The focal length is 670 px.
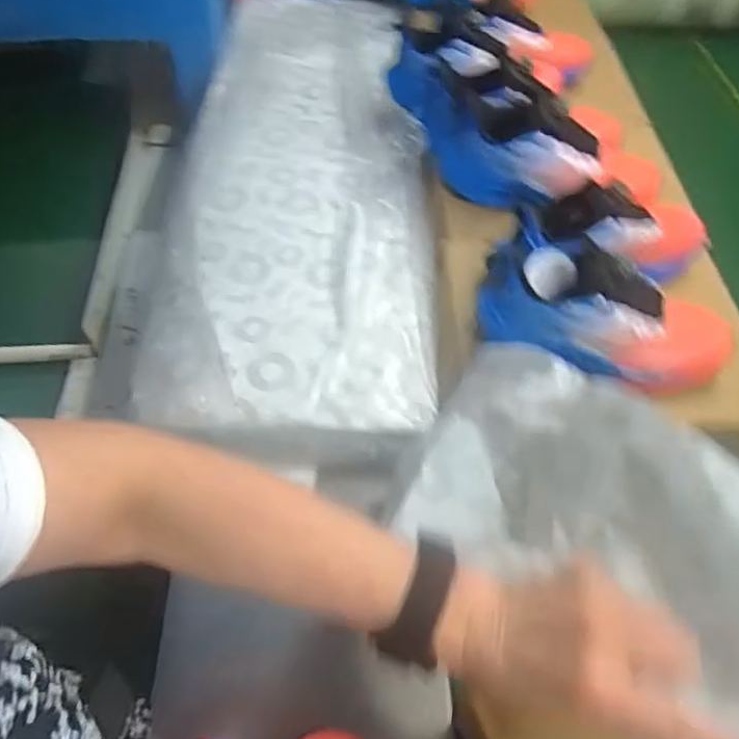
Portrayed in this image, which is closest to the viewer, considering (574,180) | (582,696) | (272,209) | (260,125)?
(582,696)

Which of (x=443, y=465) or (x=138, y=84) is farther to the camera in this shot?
(x=138, y=84)

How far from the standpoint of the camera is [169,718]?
0.75 m

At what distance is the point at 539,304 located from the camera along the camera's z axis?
1.957 ft

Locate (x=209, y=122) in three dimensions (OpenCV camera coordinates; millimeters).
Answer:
(-224, -346, 924)

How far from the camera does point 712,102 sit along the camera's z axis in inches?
42.62

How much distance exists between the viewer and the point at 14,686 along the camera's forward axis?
267 millimetres

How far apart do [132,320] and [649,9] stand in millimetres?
1105

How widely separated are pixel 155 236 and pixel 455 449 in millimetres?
612

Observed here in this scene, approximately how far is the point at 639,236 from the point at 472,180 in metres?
0.22

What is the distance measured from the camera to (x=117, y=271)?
91.2cm

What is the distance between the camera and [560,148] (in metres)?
0.71

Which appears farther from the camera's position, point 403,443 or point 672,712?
point 403,443

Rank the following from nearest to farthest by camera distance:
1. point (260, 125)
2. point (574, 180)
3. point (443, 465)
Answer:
point (443, 465)
point (574, 180)
point (260, 125)

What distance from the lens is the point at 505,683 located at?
1.103 ft

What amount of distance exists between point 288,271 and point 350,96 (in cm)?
39.5

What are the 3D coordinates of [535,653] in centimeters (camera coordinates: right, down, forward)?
(8.0, 13.6, 33.3)

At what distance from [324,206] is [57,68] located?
0.62 metres

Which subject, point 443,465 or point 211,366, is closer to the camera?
point 443,465

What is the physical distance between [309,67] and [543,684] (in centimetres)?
94.8

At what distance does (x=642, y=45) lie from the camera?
49.43 inches

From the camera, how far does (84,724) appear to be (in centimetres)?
29.4

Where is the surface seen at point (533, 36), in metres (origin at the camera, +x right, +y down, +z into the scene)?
(0.218, -0.442, 0.870)
